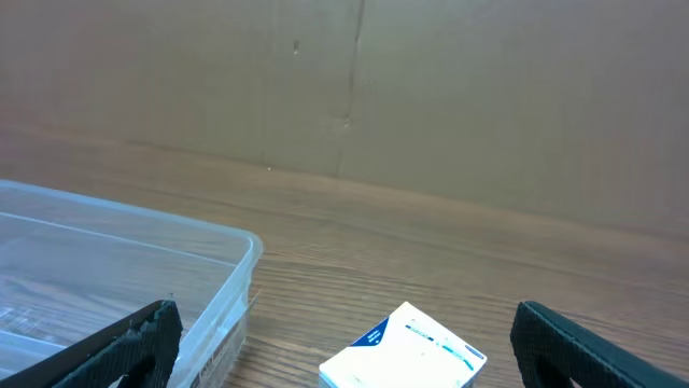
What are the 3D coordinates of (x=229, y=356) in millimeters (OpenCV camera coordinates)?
(-85, 124, 263)

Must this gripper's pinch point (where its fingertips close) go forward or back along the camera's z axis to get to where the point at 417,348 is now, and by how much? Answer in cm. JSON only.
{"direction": "forward", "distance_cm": 17.8}

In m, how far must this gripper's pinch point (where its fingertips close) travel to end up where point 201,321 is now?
0.138

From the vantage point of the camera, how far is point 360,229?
19.61 inches

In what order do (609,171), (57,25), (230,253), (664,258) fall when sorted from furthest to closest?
(57,25) → (609,171) → (664,258) → (230,253)

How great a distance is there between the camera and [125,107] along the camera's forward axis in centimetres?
66.8

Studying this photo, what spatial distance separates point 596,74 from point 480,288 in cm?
37.6

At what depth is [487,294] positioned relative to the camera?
1.306 feet

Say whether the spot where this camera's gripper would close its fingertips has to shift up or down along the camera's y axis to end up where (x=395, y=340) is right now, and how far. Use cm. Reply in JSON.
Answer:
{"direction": "down", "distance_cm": 8.4}

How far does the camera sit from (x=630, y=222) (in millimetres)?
598

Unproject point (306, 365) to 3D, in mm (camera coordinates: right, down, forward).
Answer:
(-29, 145, 292)

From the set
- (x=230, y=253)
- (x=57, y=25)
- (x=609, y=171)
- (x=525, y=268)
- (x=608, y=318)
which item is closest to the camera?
(x=230, y=253)

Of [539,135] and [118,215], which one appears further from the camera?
[539,135]

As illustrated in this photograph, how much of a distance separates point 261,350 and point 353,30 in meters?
0.472

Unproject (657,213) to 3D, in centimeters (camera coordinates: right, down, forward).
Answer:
(53.4, 3.6, 58.4)

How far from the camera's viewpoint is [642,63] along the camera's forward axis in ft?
1.639

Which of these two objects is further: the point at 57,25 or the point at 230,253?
the point at 57,25

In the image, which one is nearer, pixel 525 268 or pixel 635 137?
pixel 525 268

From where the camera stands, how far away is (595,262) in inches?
19.01

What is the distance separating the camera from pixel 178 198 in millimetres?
518

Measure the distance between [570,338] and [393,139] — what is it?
0.553 m

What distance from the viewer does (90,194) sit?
1.649 feet

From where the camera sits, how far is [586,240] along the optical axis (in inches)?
21.03

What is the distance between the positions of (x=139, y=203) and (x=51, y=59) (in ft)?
1.312

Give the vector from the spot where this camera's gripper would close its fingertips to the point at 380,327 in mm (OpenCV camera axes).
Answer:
(33, 77, 196)

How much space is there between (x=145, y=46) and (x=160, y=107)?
0.348 ft

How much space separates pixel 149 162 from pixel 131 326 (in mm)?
631
